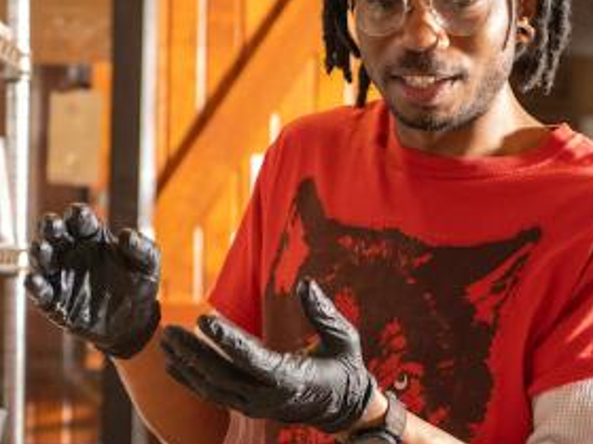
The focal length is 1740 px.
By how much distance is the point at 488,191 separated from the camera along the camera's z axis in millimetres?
1839

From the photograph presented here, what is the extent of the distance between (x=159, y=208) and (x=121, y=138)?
1.59 feet

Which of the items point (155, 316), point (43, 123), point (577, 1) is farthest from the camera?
point (577, 1)

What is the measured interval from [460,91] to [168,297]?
201cm

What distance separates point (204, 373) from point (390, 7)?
0.51 meters

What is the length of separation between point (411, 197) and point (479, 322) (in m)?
0.17

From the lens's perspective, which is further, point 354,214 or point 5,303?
point 5,303

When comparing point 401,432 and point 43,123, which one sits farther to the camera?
point 43,123

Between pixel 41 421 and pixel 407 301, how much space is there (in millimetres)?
2184

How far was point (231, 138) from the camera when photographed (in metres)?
3.85

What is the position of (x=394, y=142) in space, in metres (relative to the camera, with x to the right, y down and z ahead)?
(0.11, -0.09, 1.94)

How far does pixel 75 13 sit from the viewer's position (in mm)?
3805

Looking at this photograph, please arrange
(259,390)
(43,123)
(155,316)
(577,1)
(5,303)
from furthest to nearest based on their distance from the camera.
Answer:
(577,1) > (43,123) > (5,303) > (155,316) > (259,390)

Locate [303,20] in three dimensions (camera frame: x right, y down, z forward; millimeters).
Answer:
(18, -440, 3853)

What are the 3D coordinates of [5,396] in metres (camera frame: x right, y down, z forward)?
(-0.49, 0.30, 3.01)

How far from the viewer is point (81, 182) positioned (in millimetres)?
3828

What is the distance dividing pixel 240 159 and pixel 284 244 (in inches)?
74.6

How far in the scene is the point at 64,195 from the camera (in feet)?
12.5

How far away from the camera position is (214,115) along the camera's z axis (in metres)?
3.87

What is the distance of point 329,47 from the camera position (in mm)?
2247

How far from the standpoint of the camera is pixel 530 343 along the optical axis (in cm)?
178

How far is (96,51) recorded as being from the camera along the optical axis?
3817 millimetres

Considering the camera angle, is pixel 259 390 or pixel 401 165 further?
pixel 401 165
